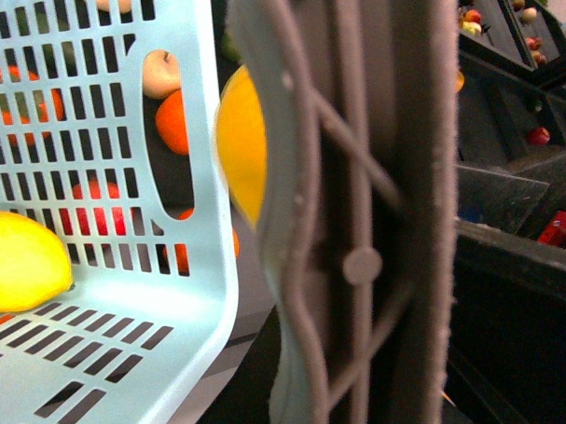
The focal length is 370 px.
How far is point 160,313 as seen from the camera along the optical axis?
0.25 m

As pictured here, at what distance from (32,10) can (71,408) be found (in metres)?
0.23

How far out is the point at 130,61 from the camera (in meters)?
0.23

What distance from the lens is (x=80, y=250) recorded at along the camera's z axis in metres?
0.27

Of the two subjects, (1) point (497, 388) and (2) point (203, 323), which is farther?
(2) point (203, 323)

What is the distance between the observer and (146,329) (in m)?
0.24

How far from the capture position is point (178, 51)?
0.685 ft

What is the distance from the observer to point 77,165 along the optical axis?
0.25m

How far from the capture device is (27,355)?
0.22m

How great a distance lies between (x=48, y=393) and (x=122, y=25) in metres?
0.21

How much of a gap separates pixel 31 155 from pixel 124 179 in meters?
0.07

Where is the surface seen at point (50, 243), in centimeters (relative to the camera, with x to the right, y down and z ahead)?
(-16.0, 2.2, 25.3)

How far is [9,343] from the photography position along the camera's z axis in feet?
0.74

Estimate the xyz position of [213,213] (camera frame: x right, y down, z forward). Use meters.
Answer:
(-0.042, 0.001, 0.225)

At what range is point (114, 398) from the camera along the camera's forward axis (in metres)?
0.18

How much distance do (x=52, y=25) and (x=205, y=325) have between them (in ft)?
0.70

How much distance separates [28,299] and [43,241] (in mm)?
39

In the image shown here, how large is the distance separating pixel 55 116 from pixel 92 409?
0.18 meters

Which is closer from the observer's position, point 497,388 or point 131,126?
point 497,388

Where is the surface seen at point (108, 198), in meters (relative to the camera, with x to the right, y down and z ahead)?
(-0.120, -0.010, 0.254)
